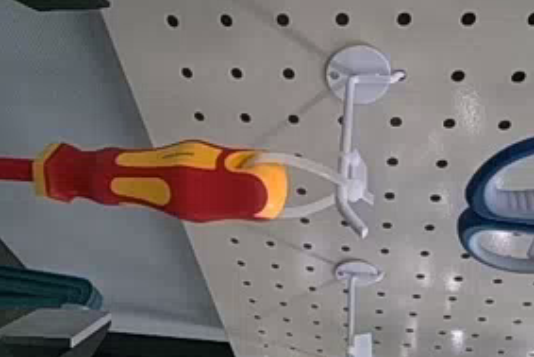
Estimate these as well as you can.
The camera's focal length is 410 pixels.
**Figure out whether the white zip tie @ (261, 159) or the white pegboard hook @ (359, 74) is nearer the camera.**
The white zip tie

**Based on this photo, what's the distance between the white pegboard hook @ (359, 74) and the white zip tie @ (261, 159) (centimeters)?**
8.6 centimetres

